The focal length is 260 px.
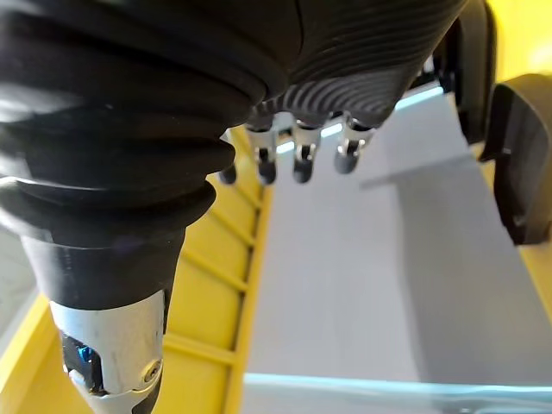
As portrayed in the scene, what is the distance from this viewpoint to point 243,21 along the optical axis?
1.82 inches

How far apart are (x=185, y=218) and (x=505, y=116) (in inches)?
20.01

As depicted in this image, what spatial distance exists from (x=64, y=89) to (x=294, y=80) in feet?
0.197

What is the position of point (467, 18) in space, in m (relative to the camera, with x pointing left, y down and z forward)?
(-0.312, -0.316, 0.401)

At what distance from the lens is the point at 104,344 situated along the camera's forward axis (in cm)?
6.5

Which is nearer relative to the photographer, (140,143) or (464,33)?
(140,143)

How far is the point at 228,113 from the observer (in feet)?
0.206

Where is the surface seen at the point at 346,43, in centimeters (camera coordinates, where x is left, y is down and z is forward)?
(-2.0, -4.5, 6.6)

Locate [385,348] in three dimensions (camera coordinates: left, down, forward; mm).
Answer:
(-341, 384, 767)

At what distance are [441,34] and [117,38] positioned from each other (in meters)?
0.086

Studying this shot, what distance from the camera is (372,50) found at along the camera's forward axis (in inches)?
2.82

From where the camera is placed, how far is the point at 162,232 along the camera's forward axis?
0.193ft

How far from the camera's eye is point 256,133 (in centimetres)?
15.7

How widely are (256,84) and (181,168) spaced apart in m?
0.027

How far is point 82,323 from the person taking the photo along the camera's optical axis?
2.37 inches

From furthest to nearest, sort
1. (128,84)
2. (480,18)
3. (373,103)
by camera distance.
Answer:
(480,18), (373,103), (128,84)

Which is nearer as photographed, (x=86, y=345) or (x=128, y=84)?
(x=128, y=84)

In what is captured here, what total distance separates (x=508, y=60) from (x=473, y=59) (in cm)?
5.4

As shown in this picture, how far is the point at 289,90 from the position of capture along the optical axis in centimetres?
9.0

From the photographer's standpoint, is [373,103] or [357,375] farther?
[357,375]

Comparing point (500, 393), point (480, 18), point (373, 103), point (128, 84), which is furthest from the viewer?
point (500, 393)

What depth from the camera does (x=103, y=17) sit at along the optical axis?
36 mm

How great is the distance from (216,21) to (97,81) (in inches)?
0.85
